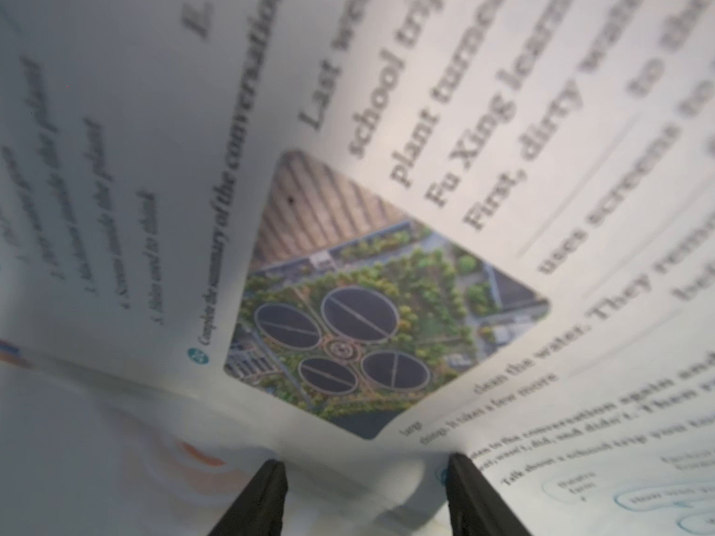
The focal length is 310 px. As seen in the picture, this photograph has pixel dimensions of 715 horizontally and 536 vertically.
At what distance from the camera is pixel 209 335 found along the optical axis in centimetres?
8.1

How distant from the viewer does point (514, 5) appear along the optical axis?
0.037 m

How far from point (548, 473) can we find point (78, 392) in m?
0.141

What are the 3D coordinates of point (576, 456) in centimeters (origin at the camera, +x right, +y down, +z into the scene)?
(5.7, 4.5, 7.7)

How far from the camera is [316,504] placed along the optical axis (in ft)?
0.338

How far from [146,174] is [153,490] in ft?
0.345

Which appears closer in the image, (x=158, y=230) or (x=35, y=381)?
(x=158, y=230)

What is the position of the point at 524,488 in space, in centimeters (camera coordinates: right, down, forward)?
(5.0, 6.1, 9.0)

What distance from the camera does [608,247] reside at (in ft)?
0.150

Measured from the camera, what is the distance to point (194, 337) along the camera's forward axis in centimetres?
8.2

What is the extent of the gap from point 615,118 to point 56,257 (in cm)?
10.5

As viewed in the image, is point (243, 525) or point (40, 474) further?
point (40, 474)

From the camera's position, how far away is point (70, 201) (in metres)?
0.060

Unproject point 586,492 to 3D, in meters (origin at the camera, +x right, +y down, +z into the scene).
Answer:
(0.065, 0.060, 0.085)

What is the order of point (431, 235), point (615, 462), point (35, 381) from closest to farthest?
point (431, 235) → point (615, 462) → point (35, 381)

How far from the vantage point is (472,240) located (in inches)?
1.95

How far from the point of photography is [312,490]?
0.333 feet

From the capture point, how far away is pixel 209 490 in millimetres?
105

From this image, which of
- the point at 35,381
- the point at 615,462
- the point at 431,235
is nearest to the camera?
the point at 431,235

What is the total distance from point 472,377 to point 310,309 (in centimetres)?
3.9

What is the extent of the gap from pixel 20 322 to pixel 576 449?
0.496 ft

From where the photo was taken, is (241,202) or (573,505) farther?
(573,505)

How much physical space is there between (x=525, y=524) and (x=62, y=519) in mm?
161
